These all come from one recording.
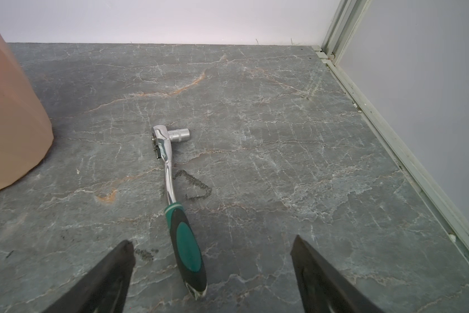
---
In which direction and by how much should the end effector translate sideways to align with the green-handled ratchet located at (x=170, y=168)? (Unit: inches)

left by 1.5

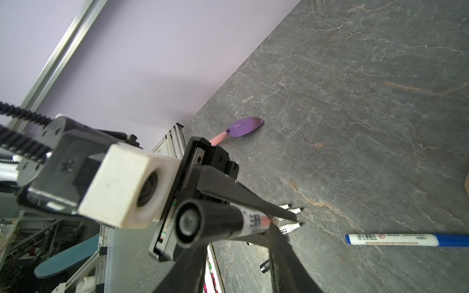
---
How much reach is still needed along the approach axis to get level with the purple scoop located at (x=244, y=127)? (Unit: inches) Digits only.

14.6

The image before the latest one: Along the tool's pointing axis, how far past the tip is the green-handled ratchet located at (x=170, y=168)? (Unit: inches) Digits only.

3.5

